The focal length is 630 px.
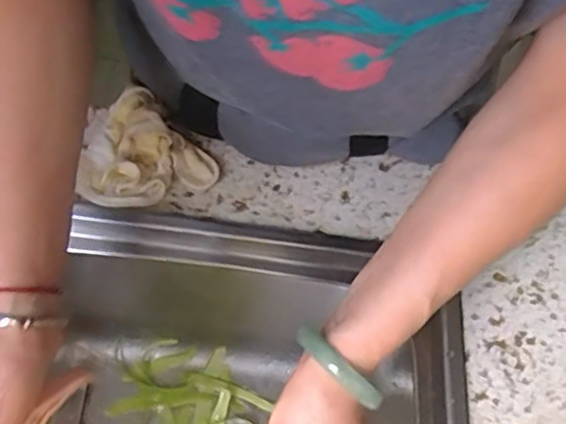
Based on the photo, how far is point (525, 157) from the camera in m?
0.37

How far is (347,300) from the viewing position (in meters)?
0.40

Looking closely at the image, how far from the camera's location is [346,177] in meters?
0.57

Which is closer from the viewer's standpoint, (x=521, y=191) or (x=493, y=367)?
(x=521, y=191)

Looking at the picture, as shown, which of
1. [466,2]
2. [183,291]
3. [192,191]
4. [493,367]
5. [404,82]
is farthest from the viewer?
[183,291]

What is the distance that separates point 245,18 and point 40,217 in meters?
0.17

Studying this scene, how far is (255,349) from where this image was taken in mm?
684

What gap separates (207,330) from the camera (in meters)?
0.68

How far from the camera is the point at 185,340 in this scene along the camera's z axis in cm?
67.4

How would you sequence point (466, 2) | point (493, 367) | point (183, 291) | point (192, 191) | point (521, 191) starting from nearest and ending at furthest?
point (466, 2) < point (521, 191) < point (493, 367) < point (192, 191) < point (183, 291)

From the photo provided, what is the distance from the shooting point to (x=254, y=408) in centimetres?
65.9

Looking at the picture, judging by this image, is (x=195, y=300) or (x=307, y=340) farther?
(x=195, y=300)

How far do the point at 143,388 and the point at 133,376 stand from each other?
17mm

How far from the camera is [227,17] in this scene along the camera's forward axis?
31.8 cm

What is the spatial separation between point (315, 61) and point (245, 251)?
0.24 metres

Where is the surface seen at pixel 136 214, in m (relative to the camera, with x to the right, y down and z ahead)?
(-0.124, 0.002, 0.528)

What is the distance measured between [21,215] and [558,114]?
316 mm

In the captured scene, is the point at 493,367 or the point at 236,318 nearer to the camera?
the point at 493,367

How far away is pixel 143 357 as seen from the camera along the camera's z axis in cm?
66.8

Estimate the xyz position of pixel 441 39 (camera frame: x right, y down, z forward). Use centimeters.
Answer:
(7.5, -8.1, 29.7)

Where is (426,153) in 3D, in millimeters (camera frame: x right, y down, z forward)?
(118, -48, 523)

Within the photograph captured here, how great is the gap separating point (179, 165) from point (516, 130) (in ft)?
0.94

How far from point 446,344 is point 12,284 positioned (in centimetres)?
32.0
